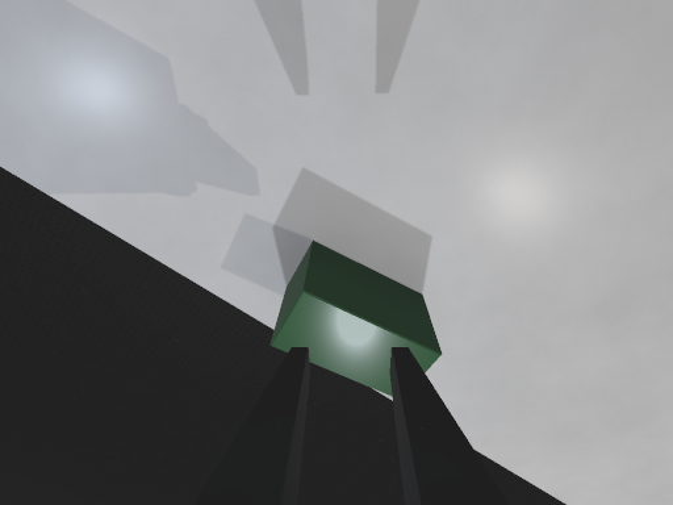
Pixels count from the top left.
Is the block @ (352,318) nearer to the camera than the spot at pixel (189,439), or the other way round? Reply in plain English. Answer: The block @ (352,318) is closer to the camera.
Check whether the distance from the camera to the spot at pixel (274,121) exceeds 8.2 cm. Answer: Yes
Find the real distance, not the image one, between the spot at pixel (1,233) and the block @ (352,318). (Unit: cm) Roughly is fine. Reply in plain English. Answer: Estimated: 150 cm.
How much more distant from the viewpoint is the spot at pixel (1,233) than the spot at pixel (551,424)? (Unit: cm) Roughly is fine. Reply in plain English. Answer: The spot at pixel (1,233) sits 89 cm further back.
